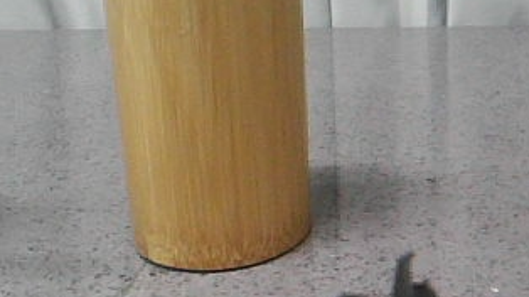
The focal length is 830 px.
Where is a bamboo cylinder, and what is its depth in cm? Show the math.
Location: (203, 10)
Edges: (119, 107), (305, 98)
Apparent size = sqrt((305 - 119)**2 + (107 - 98)**2) = 186 px
Real size ~ 7.6 cm
Depth = focal length * real size / apparent size = 830 * 7.6 / 186 = 33.9 cm
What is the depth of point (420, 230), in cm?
38.2
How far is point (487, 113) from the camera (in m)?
0.535
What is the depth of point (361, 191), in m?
0.425
